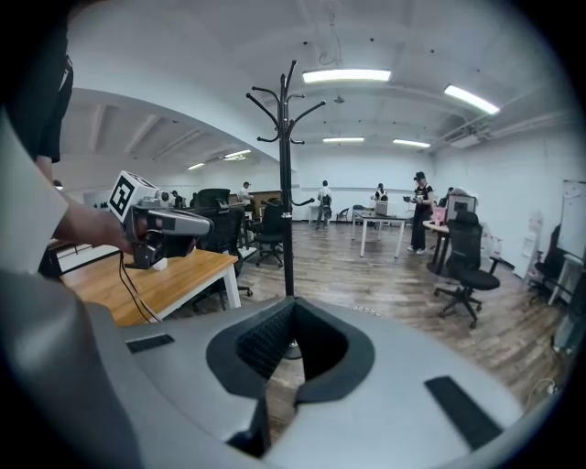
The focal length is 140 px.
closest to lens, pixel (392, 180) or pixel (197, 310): Pixel (197, 310)
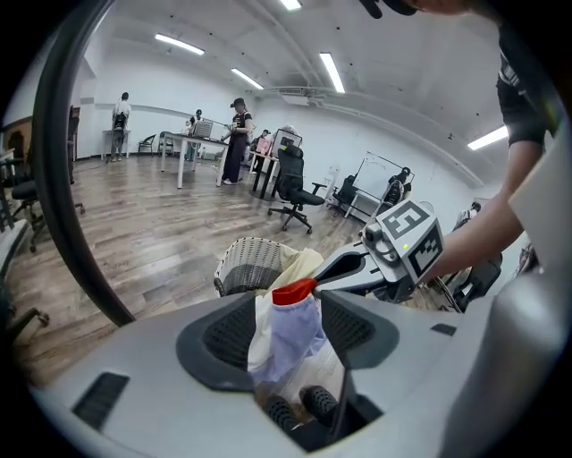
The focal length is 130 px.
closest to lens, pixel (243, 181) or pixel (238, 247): Pixel (238, 247)
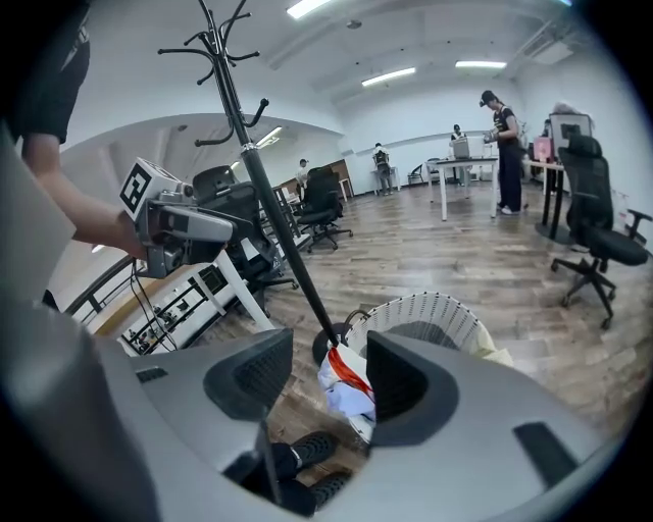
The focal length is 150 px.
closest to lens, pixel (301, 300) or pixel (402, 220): Pixel (301, 300)
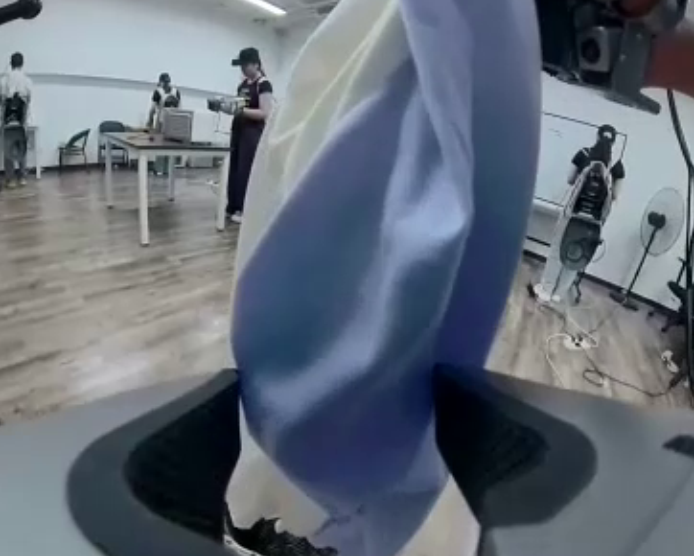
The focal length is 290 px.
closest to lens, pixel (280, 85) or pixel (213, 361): Pixel (213, 361)
